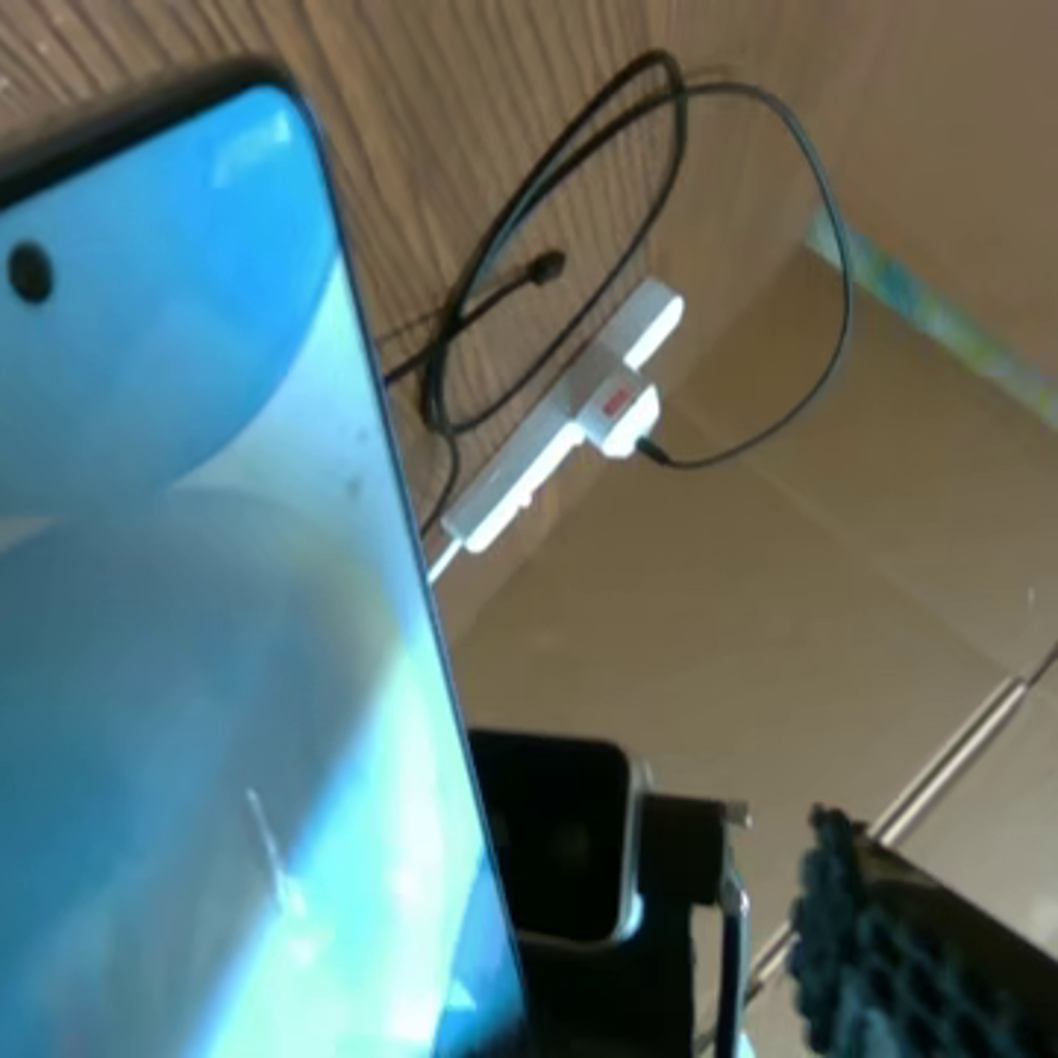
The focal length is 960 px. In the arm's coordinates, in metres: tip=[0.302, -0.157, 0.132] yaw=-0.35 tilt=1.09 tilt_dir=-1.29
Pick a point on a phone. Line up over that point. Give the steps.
Phone: pixel (10, 792)
Where the gripper would land: (386, 790)
Error right in the image ≈ -0.012 m
Error up in the image ≈ 0.048 m
Image right, in the arm's axes = (cos(yaw), sin(yaw)) = (cos(-0.35), sin(-0.35)) = (0.939, -0.343)
Image up, in the arm's axes = (-sin(yaw), cos(yaw)) = (0.343, 0.939)
Move = error right × image right + error up × image up = -0.012 × (0.939, -0.343) + 0.048 × (0.343, 0.939) = (0.005, 0.049) m
Goal = tip + move = (0.302, -0.157) + (0.005, 0.049) = (0.307, -0.108) m
Distance to move = √(0.005² + 0.049²) = 0.049 m
Lined up before the move (within 0.02 m)? 0.049 ≥ 0.02, so no
